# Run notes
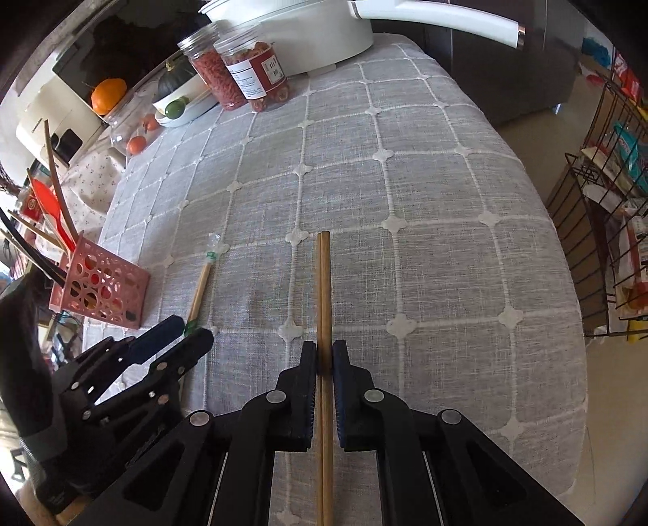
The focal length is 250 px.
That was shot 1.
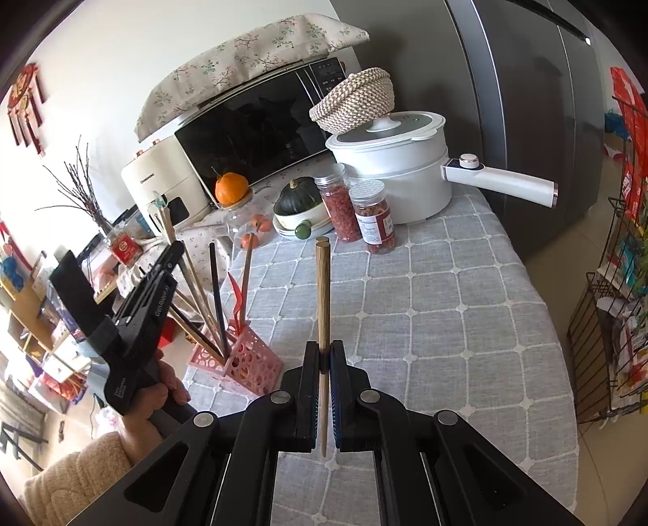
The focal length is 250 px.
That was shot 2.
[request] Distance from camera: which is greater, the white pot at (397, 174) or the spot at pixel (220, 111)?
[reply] spot at pixel (220, 111)
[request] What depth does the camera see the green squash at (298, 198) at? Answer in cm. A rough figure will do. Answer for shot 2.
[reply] 50
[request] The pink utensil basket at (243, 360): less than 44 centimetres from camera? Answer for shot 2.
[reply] yes
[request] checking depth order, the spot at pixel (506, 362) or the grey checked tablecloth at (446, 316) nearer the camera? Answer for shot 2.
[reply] spot at pixel (506, 362)
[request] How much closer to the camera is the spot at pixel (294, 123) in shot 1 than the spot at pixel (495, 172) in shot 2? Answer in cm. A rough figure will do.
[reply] 7
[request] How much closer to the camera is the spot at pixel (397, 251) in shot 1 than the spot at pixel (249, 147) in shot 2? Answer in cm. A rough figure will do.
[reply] 38
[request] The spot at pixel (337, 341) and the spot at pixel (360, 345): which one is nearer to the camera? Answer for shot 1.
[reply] spot at pixel (337, 341)
